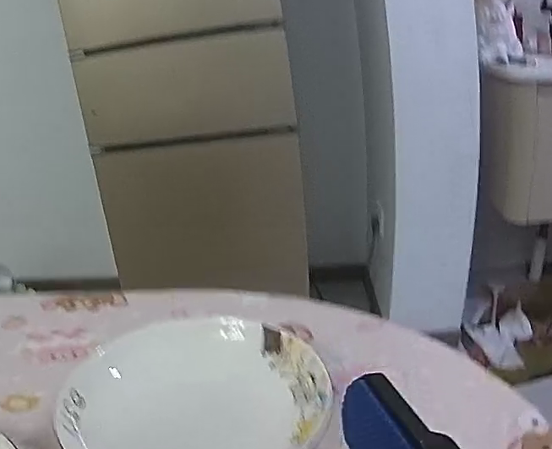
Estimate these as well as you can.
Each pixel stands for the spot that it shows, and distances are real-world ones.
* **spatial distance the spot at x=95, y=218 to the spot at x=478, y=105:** 55 inches.
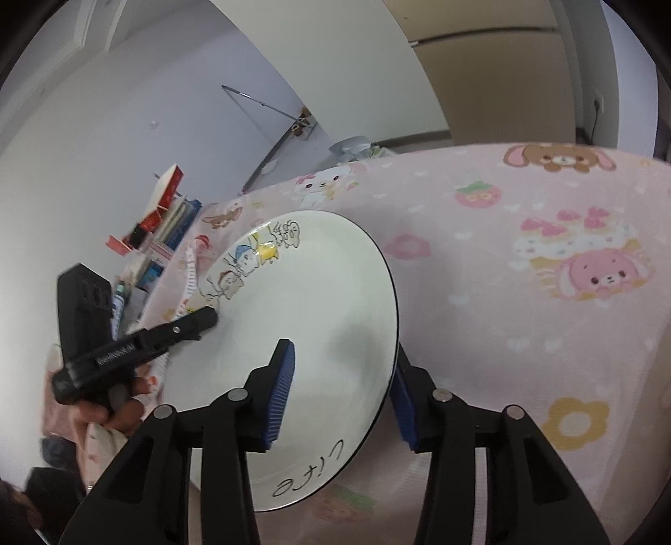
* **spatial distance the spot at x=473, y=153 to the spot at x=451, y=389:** 7 inches.
